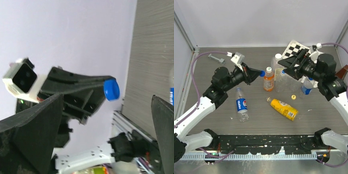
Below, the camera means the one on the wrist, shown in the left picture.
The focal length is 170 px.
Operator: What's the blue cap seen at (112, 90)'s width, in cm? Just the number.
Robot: 2.2
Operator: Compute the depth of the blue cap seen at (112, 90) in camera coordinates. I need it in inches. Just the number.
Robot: 9.2
